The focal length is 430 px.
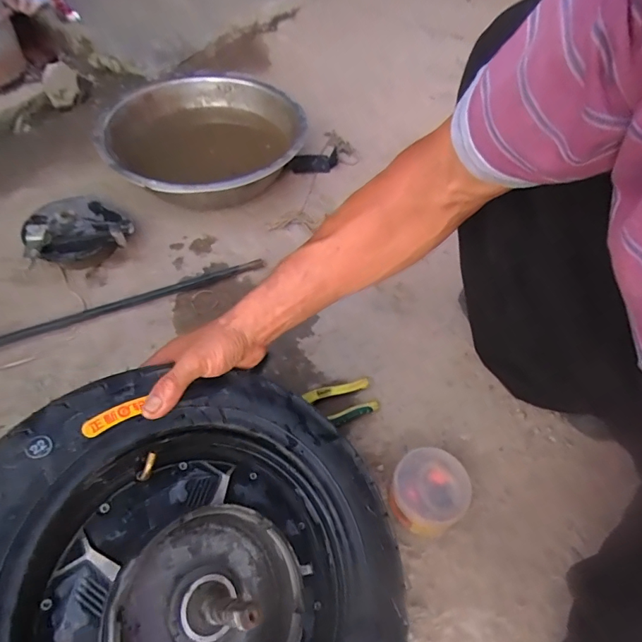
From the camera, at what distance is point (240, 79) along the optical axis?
943mm

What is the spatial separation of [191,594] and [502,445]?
0.413 metres

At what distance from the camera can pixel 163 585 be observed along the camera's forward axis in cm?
33.3

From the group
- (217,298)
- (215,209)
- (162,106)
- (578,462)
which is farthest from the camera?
(162,106)

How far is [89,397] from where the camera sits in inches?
13.82

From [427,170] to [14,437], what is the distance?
0.385 m

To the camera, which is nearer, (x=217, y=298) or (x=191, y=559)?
(x=191, y=559)

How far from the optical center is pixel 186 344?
411 millimetres

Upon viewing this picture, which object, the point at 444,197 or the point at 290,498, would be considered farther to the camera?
the point at 290,498

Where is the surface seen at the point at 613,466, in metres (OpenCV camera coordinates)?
(0.372, 0.186, 0.545)

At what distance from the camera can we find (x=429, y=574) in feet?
1.581

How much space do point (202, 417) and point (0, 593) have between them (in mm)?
177

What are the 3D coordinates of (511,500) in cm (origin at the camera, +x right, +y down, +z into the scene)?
(23.4, 22.1, 52.6)

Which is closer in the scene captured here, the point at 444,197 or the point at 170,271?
the point at 444,197

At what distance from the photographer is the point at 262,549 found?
14.98 inches

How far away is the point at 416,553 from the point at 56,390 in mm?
522

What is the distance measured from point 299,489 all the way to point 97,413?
0.201 meters

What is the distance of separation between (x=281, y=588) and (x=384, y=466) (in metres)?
0.216

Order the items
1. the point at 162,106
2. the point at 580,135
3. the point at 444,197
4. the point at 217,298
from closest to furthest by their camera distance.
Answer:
1. the point at 580,135
2. the point at 444,197
3. the point at 217,298
4. the point at 162,106

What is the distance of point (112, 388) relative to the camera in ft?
1.199

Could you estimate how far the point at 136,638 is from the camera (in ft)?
1.023

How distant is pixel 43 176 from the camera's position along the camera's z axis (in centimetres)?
82.8

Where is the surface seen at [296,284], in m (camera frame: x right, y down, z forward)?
(-0.024, -0.035, 0.416)
